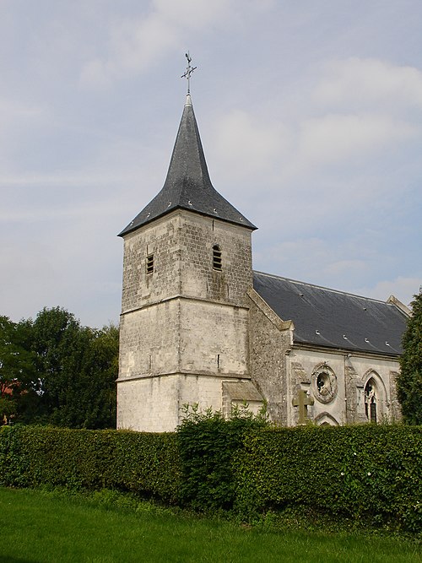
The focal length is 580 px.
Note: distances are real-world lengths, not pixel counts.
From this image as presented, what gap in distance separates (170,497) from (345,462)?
4.78 m

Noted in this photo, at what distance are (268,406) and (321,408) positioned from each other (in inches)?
94.7

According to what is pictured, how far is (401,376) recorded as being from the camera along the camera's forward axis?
18.3 meters

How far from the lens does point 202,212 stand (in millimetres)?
24484

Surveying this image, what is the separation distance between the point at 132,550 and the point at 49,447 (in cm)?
933

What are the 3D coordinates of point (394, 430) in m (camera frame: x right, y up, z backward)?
(3.28, -2.67, -10.33)

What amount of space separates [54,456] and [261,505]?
767 cm

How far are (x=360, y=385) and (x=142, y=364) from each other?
9.70 m

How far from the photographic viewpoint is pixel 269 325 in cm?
2391

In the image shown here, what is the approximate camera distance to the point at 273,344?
2358 centimetres

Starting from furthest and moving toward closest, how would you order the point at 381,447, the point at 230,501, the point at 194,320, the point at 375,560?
the point at 194,320 > the point at 230,501 > the point at 381,447 > the point at 375,560

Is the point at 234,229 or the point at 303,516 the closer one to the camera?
the point at 303,516

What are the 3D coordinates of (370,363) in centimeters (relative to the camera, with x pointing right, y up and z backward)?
(752, -387, -2731)

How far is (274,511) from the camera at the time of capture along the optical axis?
11844mm

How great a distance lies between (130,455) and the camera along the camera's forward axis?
14.8m

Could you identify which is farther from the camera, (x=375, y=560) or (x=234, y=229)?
(x=234, y=229)

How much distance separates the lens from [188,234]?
24.0m

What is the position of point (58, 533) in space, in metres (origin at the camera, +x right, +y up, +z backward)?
(-2.60, -4.31, -9.88)

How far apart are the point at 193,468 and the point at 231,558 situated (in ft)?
15.4

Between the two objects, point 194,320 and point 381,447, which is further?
point 194,320

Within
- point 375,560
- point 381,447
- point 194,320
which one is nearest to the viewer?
point 375,560

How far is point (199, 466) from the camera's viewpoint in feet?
42.5

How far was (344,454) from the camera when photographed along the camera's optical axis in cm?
1084
